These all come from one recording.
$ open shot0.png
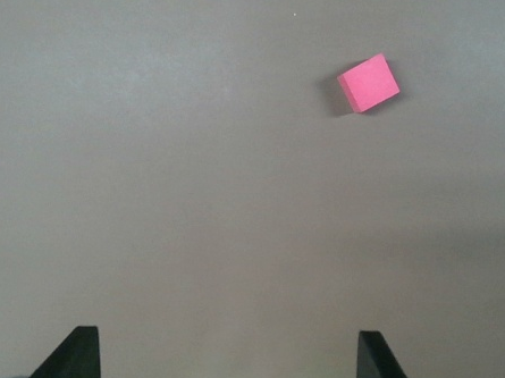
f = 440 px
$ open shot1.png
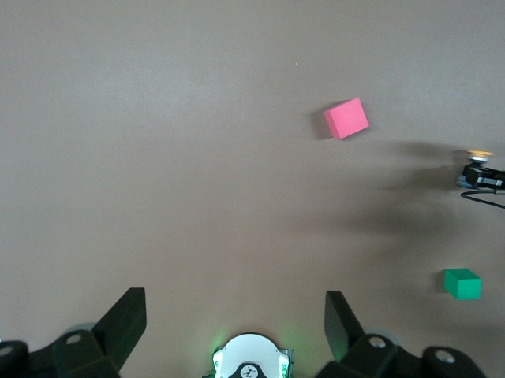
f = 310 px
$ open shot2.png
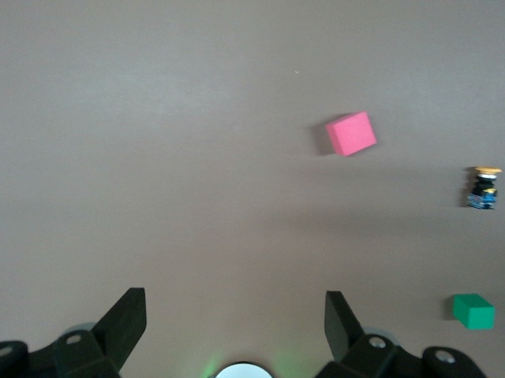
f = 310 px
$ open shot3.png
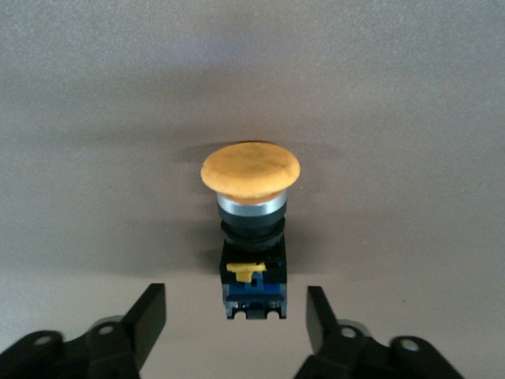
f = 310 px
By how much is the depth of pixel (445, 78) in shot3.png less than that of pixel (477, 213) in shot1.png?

0.558 m

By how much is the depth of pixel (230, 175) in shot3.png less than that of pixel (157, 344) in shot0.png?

0.645 m

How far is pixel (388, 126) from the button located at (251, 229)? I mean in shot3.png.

About 0.072 m

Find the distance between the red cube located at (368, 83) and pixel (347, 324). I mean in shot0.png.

About 0.387 m

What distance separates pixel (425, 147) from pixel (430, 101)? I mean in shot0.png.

About 0.068 m

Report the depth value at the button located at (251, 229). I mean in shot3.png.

About 0.118 m

